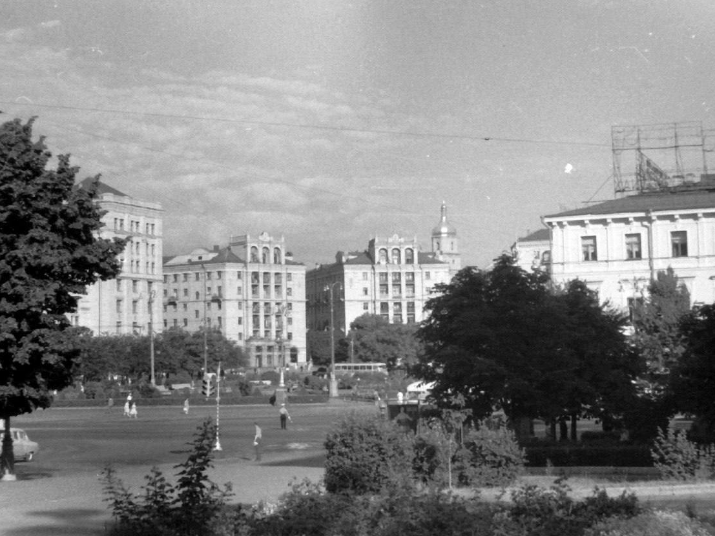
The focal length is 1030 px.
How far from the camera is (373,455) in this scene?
19.1 m

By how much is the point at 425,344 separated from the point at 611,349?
5884 millimetres

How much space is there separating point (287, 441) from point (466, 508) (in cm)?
3007

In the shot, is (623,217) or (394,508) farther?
(623,217)

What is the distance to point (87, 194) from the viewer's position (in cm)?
2635

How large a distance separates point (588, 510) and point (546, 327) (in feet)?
48.2

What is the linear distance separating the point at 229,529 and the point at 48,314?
51.5ft

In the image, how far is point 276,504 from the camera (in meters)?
14.5

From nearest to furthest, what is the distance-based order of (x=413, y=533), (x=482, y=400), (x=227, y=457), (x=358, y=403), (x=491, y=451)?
(x=413, y=533)
(x=491, y=451)
(x=482, y=400)
(x=227, y=457)
(x=358, y=403)

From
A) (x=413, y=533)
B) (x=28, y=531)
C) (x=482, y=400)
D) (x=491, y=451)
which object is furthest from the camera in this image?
(x=482, y=400)

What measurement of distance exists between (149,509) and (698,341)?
15580 millimetres

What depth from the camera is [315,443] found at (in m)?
40.3

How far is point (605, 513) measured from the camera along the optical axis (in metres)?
12.1

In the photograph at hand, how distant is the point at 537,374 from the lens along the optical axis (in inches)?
1011

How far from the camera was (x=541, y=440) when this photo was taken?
27.0 meters

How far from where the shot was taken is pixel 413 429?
80.6 feet

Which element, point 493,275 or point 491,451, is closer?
point 491,451

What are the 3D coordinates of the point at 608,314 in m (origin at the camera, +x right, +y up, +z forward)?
(7.89, -1.47, 32.38)

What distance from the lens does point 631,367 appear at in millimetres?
30237

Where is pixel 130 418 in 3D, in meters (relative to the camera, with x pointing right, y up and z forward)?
(-13.95, -9.22, 63.49)

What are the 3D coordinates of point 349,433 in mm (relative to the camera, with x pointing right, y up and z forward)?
(-157, -3116, 19426)

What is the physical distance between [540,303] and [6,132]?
46.3 ft

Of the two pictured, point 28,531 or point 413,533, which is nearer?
point 413,533
